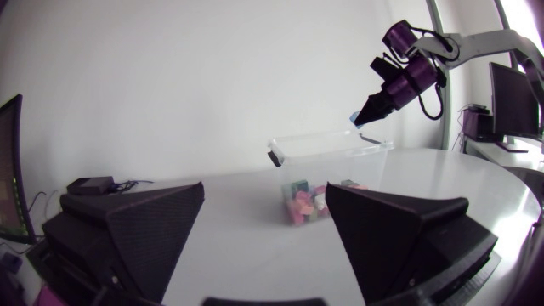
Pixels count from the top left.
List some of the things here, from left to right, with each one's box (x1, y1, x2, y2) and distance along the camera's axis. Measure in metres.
clear plastic bin: [269, 130, 394, 225], 0.344 m
pink block: [290, 208, 304, 225], 0.403 m
pink block: [291, 200, 306, 212], 0.392 m
green block: [293, 179, 309, 192], 0.376 m
pink block: [296, 191, 311, 201], 0.383 m
white block: [314, 193, 327, 210], 0.399 m

